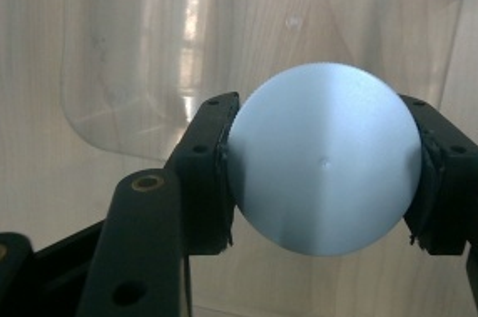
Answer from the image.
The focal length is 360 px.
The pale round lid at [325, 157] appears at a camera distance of 8cm.
